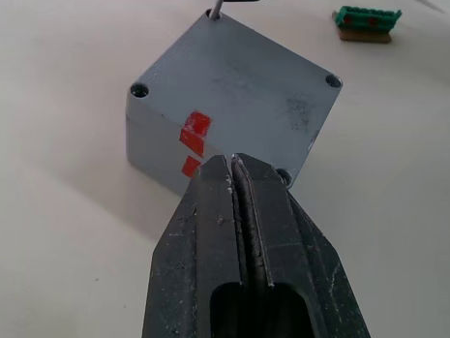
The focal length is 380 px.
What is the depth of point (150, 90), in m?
0.160
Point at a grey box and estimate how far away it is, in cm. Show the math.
Pixel: (266, 99)
Edges: (144, 72), (304, 160)
Apparent size = √((304 − 144)² + (160 − 72)²) = 183 px
Real size ≈ 7.7 cm
Distance = focal length × real size / apparent size = 380 × 7.7 / 183 = 16.0 cm
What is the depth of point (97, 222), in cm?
18.2
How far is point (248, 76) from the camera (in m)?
0.175
